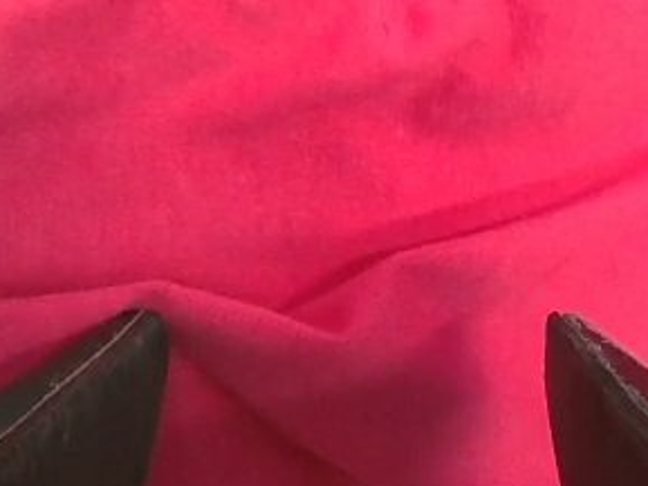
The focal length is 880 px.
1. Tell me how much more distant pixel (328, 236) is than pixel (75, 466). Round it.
0.05 metres
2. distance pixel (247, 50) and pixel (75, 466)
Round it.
0.08 metres
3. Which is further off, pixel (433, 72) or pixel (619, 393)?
Pixel (433, 72)
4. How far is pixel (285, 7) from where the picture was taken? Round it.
0.15 metres
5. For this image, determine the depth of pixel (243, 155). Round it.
0.15 metres
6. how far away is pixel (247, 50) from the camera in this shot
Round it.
0.15 metres
